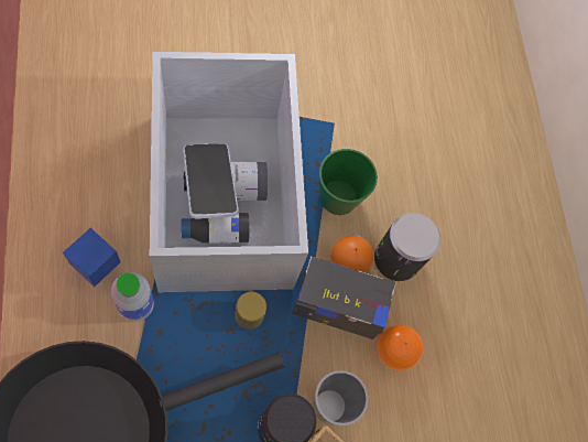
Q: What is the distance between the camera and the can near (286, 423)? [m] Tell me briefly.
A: Looks like 0.851 metres.
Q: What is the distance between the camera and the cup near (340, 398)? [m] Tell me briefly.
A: Looks like 0.989 metres.
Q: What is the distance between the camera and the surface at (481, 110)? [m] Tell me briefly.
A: Looks like 1.201 metres.
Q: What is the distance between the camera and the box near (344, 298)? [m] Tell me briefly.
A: Looks like 0.964 metres.
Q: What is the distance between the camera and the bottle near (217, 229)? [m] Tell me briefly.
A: Looks like 1.014 metres.
